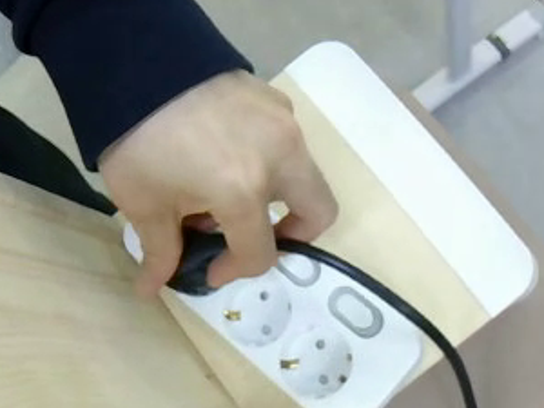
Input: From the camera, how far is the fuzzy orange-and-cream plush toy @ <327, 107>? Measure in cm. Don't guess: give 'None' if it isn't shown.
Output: None
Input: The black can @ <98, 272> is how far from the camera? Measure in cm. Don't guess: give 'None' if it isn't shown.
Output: None
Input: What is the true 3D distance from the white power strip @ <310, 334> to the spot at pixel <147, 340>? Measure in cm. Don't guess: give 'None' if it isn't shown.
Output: 8.6 cm.
